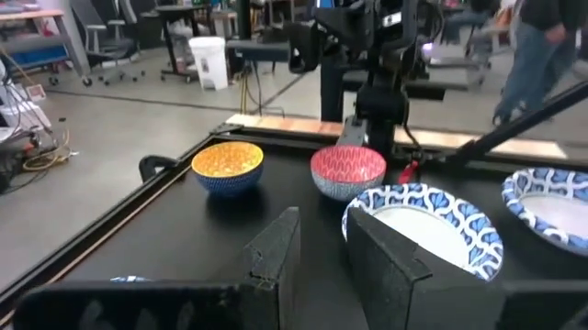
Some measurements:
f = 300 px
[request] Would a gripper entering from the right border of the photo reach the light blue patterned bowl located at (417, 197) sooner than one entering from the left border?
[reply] Yes
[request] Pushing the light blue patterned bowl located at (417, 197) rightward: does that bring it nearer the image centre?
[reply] No
